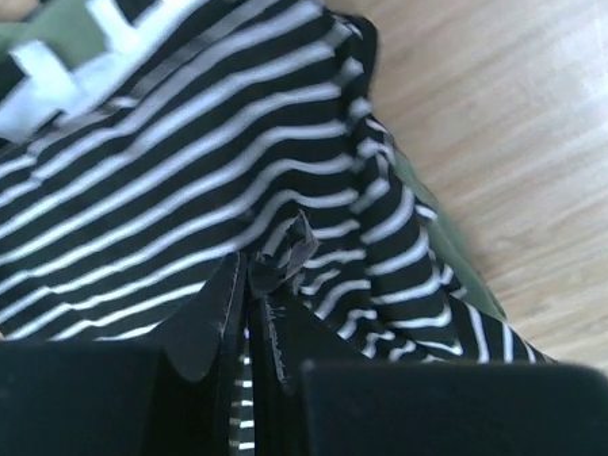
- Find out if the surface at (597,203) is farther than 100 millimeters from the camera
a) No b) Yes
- b
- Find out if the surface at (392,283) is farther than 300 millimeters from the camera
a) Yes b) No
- b
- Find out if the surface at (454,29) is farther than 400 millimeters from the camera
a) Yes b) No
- b
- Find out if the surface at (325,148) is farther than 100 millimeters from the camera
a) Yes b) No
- a
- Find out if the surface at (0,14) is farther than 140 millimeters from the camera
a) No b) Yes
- b
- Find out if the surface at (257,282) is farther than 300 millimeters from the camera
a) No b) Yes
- a
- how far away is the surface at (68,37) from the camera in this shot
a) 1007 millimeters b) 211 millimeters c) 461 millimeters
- b
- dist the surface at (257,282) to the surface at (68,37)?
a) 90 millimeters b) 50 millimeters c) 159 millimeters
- c
